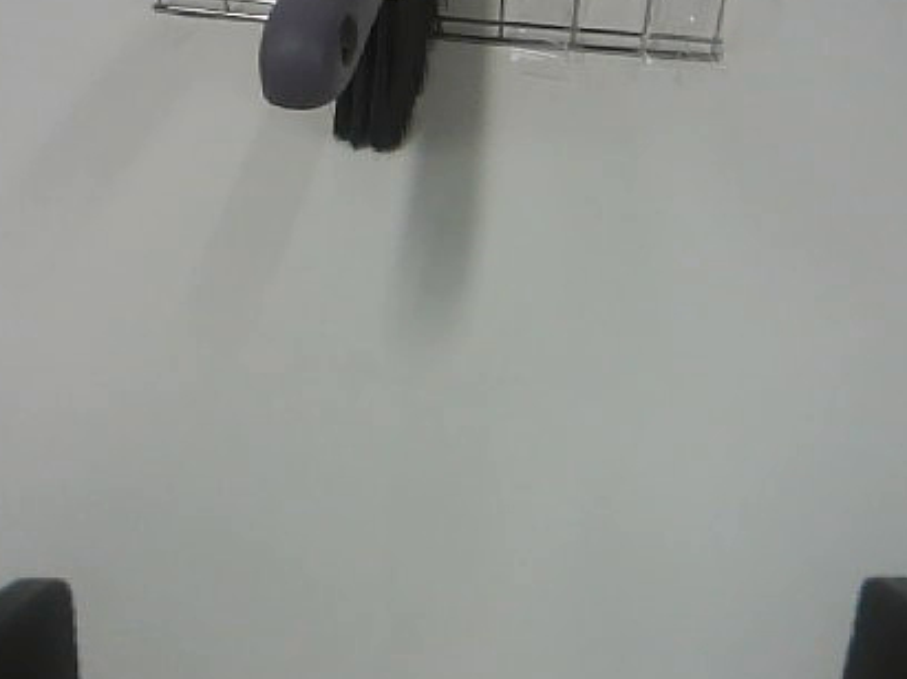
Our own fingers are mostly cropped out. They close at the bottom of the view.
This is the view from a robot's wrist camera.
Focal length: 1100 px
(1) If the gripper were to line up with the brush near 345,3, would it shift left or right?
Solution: Left
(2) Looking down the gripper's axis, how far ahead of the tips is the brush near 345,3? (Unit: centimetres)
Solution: 29cm
